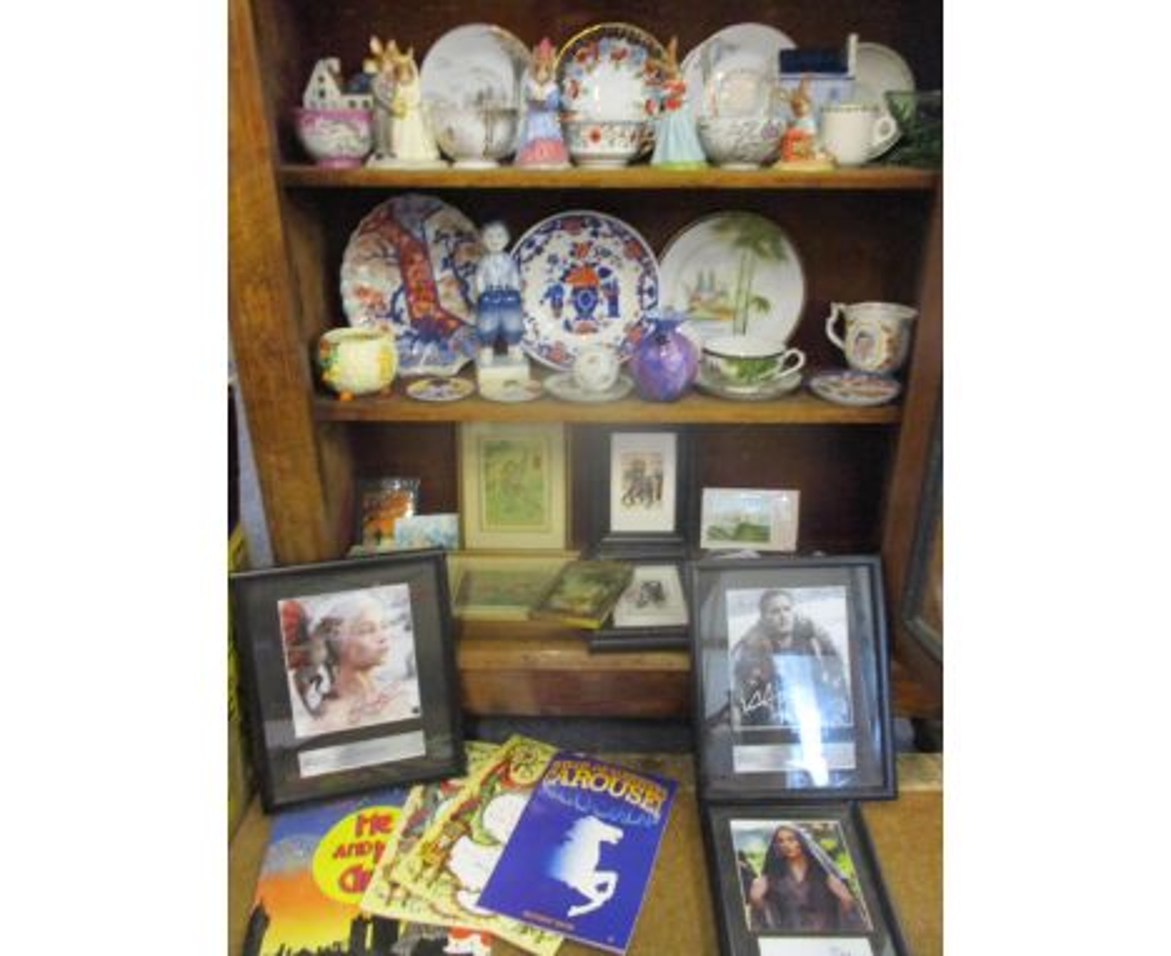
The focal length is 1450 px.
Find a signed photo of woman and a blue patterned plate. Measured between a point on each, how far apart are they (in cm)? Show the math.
Signed photo of woman: at (349, 659), depth ≈ 227.1 cm
Blue patterned plate: at (584, 286), depth ≈ 246.6 cm
Offset in the image plane ≈ 71.3 cm
Depth offset = 246.6 - 227.1 = 19.5 cm
Total distance = sqrt(offset in the image plane^2 + depth offset^2) = sqrt(71.3^2 + 19.5^2) = 73.9 cm
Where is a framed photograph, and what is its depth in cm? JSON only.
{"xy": [349, 674], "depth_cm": 227.1}
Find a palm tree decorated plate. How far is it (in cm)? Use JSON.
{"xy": [734, 276], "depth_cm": 245.5}
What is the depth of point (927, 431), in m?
2.266
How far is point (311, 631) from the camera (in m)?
2.252
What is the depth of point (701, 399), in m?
2.326
